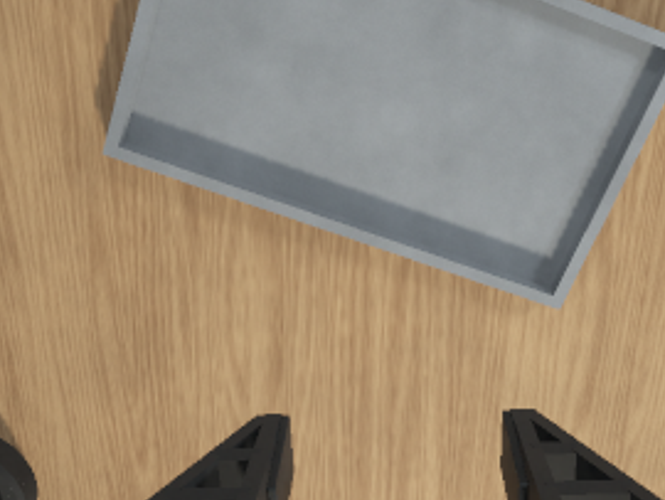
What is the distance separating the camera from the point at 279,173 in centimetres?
42.7

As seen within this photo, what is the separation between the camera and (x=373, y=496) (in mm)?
517

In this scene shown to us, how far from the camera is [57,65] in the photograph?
0.41m

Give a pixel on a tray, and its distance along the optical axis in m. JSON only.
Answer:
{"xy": [382, 82], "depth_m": 0.402}

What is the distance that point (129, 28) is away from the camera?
0.40 m

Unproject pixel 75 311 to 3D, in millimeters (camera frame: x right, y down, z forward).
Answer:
(-151, 36, 475)

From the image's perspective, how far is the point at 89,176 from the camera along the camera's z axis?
0.44 metres

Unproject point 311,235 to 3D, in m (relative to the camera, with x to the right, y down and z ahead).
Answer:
(-0.012, -0.009, 0.444)

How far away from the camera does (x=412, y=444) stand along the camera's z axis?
0.50m

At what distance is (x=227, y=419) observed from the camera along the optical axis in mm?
500

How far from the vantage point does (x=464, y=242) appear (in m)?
0.43
